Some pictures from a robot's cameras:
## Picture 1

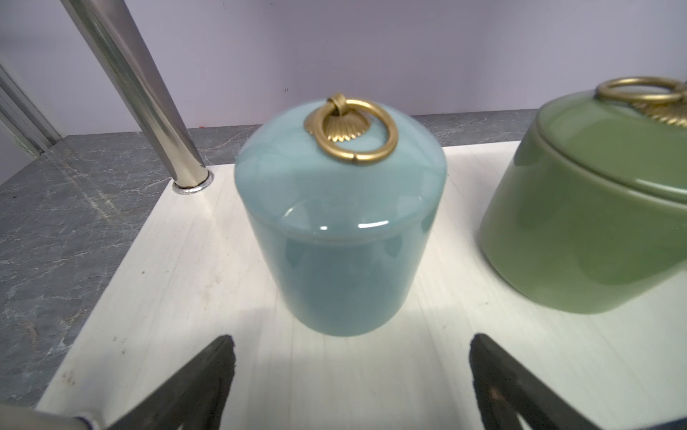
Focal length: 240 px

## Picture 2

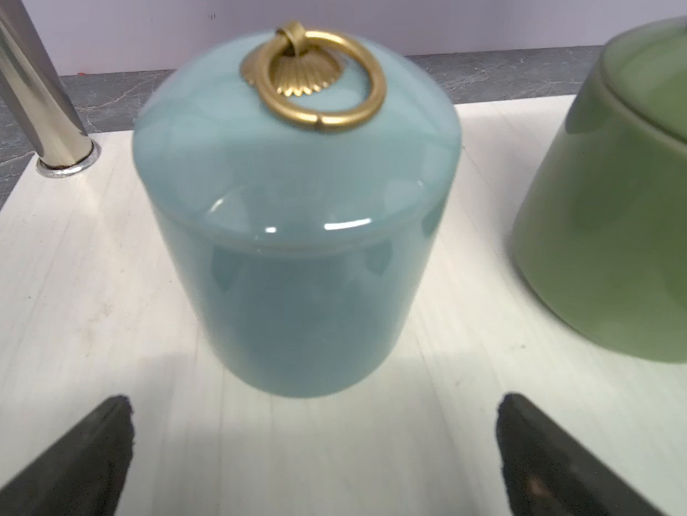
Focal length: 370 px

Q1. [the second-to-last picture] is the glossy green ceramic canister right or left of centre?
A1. right

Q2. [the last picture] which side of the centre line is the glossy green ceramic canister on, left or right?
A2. right

